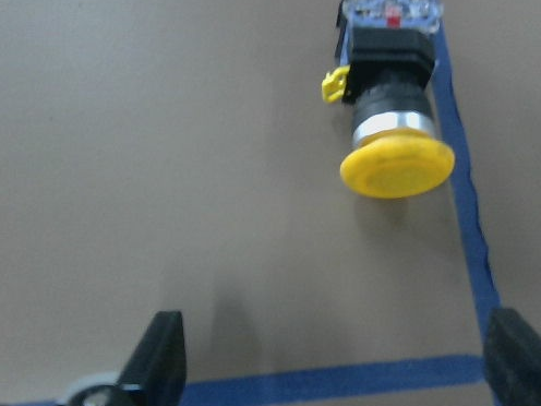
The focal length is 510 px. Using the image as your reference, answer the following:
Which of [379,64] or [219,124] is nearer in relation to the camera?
[379,64]

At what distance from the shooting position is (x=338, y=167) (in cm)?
19.7

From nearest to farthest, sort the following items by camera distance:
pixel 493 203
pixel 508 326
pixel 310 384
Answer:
pixel 508 326, pixel 310 384, pixel 493 203

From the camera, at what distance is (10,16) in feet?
0.710

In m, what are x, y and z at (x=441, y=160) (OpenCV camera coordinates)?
(0.056, -0.014, 0.165)

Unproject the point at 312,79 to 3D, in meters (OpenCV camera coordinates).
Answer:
(0.017, -0.051, 0.209)

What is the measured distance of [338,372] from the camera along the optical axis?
17.1 centimetres

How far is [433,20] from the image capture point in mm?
184

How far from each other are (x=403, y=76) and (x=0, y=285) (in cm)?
15.8

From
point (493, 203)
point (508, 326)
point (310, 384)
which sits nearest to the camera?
point (508, 326)

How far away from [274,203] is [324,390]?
6.8 cm

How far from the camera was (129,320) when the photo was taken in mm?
177

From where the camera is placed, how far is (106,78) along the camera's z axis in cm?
20.8

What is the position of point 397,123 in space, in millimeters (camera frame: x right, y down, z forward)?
(42, -26, 169)

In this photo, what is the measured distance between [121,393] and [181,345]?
3.8 centimetres

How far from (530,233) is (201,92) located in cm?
13.9

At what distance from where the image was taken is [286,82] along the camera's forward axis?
0.209 meters

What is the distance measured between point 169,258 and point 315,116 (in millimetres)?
79

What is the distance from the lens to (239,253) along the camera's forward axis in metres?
0.185

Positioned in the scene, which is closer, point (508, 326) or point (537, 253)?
point (508, 326)

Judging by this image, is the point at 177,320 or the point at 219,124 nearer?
the point at 177,320

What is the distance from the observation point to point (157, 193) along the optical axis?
0.629 ft

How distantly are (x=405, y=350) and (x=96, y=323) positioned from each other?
0.106 m
